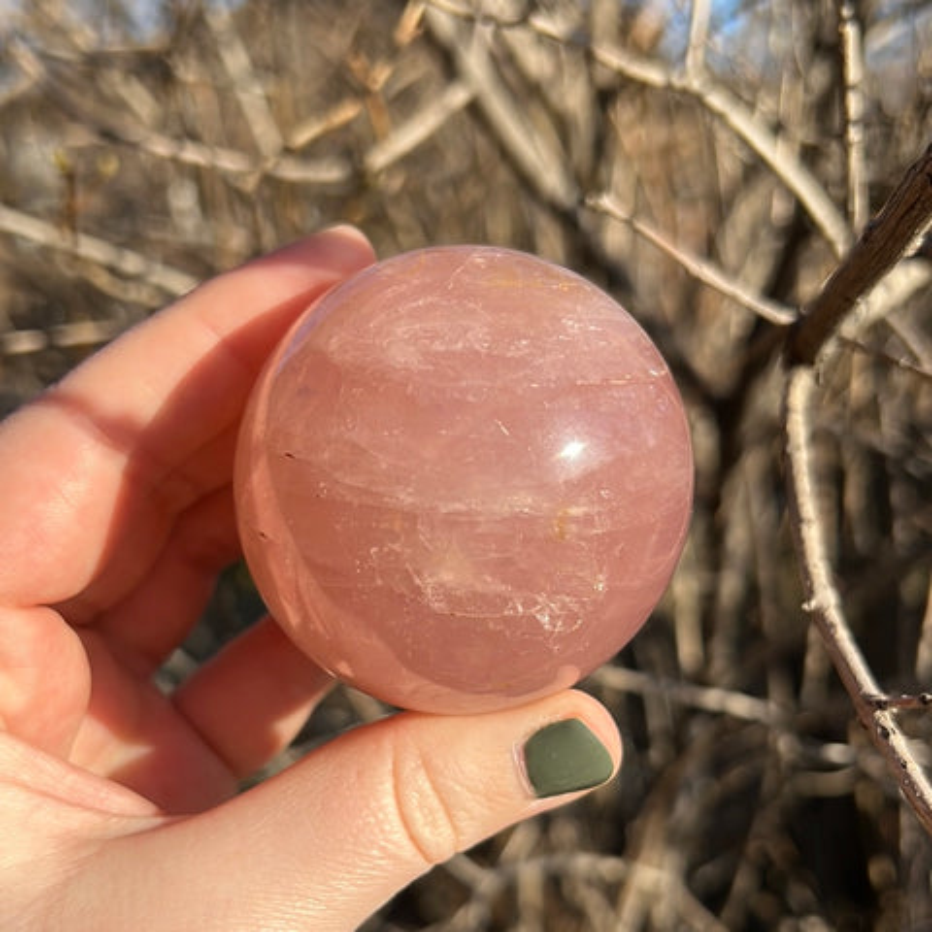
Query: How far off is the pink crystal sphere at column 465, row 480 from whoever took this picture?
Result: 9in
Query: what depth is point column 362, row 771 at
Result: 9in
Query: distance from camera to point column 472, row 614?
Result: 9in
Query: Between point column 224, row 536 and the pink crystal sphere at column 465, row 480, what's the distance?
Result: 5in
Query: depth check: point column 224, row 536 vs point column 546, row 534, which is farther
Result: point column 224, row 536
